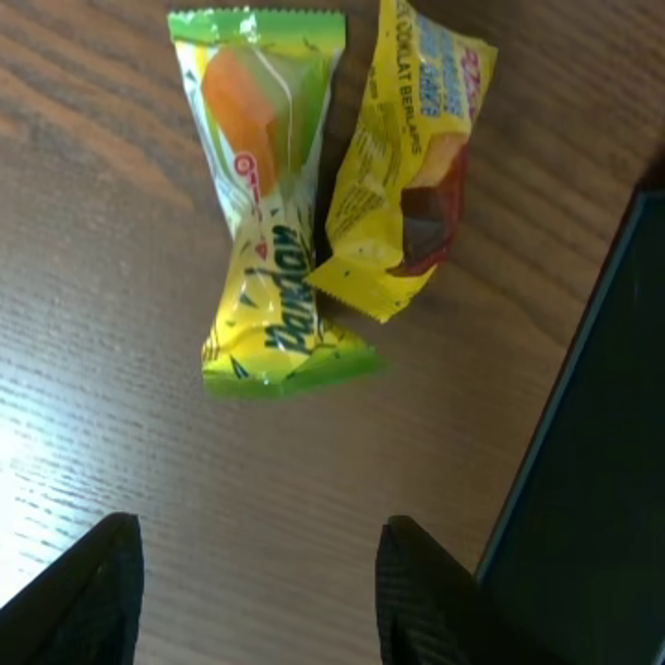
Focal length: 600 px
If a robot sorting these two by position mixed up its rule and ordered them left-to-right instead of right-to-left, which comes first, the green packet located at x=266, y=204 or the yellow packet located at x=409, y=157?

The green packet

Putting the green packet located at x=266, y=204 and the yellow packet located at x=409, y=157 in a lunchbox without changing their sideways order in the image, on which side does the yellow packet located at x=409, y=157 end up: right or left?

Right

